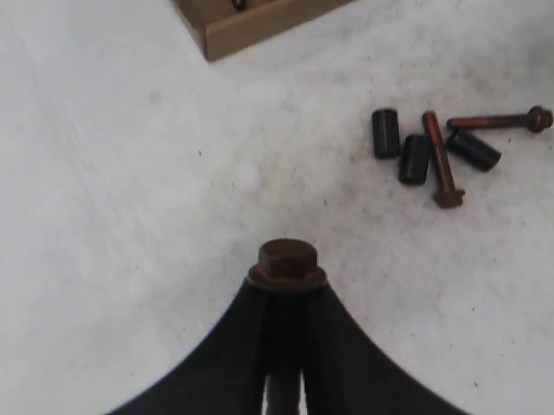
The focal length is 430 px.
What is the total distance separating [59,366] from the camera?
24.8 centimetres

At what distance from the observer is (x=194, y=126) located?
0.978 feet

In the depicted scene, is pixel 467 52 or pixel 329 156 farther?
pixel 467 52

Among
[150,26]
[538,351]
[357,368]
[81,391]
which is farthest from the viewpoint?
[150,26]

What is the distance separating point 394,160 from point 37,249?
241mm

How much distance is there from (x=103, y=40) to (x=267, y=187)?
0.160 meters

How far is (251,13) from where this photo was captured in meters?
0.286

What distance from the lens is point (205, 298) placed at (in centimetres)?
26.6

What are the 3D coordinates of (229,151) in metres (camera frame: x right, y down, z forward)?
(-0.033, -0.026, 0.295)

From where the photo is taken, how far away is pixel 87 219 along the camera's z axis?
27.3 cm

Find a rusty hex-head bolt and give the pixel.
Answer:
(286,262)

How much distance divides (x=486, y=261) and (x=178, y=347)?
207 mm

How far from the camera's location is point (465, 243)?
293mm

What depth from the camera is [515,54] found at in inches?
13.41

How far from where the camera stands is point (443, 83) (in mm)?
327

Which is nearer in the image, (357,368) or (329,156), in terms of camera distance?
(357,368)

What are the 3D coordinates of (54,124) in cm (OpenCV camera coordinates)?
(-14.9, -4.4, 28.9)

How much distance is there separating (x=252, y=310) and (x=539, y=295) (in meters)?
0.267
